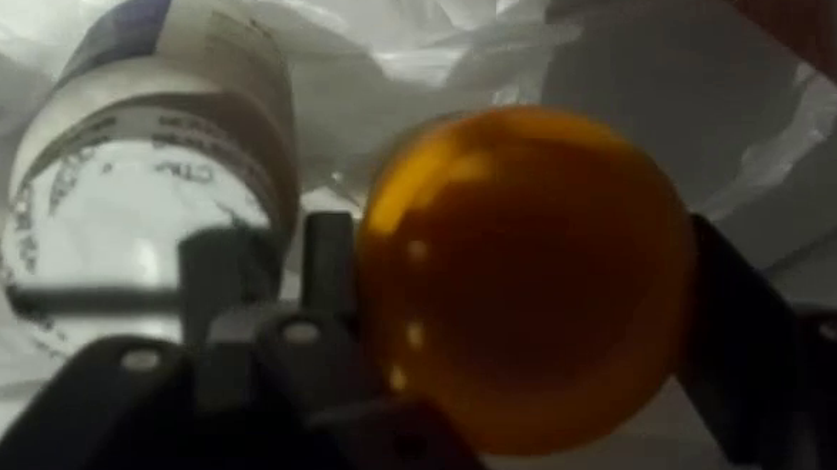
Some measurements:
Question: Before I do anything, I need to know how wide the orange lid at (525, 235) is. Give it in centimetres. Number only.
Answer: 4.6

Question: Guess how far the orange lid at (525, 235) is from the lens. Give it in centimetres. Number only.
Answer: 14.3

